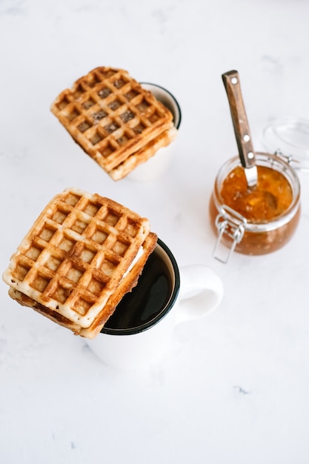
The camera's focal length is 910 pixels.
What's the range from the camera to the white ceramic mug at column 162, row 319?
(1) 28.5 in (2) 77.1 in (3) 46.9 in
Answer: (1) 28.5 in
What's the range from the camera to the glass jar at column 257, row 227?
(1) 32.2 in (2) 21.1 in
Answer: (1) 32.2 in
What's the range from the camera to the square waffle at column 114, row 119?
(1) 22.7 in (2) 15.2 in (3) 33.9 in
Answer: (3) 33.9 in
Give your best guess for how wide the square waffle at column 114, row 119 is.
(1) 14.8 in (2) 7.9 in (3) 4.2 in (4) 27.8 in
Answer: (3) 4.2 in
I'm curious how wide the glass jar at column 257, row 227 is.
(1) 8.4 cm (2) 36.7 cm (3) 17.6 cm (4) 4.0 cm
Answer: (1) 8.4 cm
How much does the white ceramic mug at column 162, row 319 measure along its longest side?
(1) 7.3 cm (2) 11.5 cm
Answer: (2) 11.5 cm
